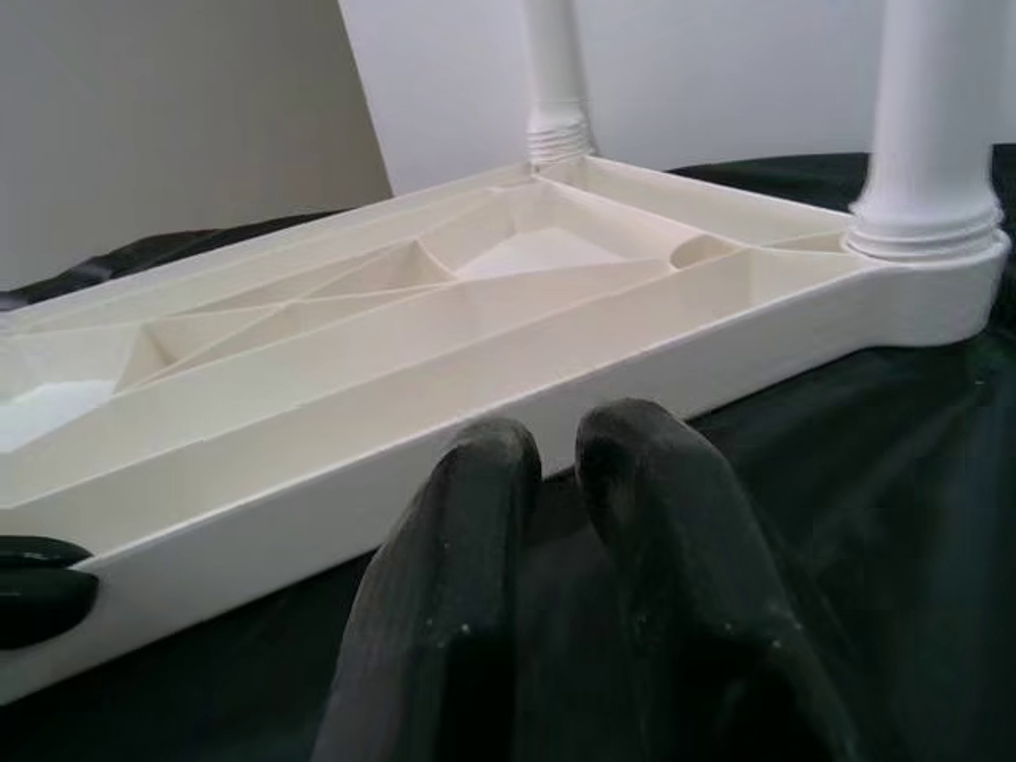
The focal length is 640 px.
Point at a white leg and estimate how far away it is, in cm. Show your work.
Pixel: (559, 126)
Edges: (531, 82), (582, 76)
Apparent span = sqrt((582 - 531)^2 + (82 - 76)^2) = 51 px
True span ≈ 3.7 cm
Depth = focal length * true span / apparent span = 640 * 3.7 / 51 = 46.4 cm
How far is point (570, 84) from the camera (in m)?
0.461
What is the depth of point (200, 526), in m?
0.162
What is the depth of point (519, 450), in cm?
8.2
